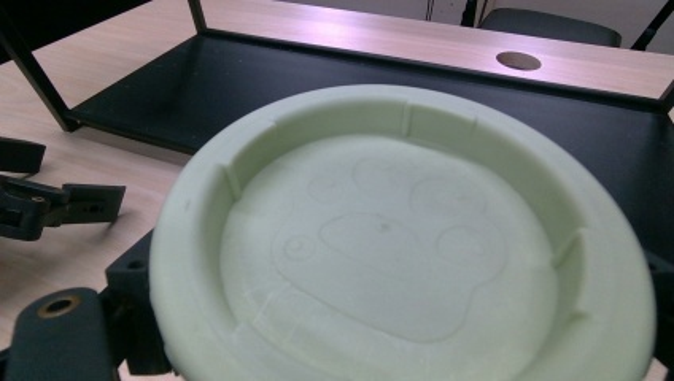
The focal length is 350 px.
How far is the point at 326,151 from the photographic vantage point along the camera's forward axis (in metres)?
0.112

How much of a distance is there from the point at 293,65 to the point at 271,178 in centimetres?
29.5

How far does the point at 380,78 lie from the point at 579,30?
1033mm

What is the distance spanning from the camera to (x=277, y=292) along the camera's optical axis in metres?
0.074

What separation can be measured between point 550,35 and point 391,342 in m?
1.219

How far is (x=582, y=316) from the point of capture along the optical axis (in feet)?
0.200

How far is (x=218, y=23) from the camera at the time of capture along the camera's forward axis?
0.483 metres

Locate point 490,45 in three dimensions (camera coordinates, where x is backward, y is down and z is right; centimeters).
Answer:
(-43.5, -18.4, 19.5)

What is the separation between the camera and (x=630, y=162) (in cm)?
25.7

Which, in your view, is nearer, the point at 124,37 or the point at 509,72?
the point at 509,72

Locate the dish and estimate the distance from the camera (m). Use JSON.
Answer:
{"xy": [382, 230], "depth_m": 0.086}

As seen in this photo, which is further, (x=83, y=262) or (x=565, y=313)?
(x=83, y=262)

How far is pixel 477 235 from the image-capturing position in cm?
8.5

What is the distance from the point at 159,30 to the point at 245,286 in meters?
0.500

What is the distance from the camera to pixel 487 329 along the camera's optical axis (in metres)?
0.069

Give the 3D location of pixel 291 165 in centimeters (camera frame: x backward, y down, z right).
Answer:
(-10.4, -0.7, -1.3)

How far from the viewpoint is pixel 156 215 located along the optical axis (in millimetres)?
237

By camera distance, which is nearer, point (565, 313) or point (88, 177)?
point (565, 313)
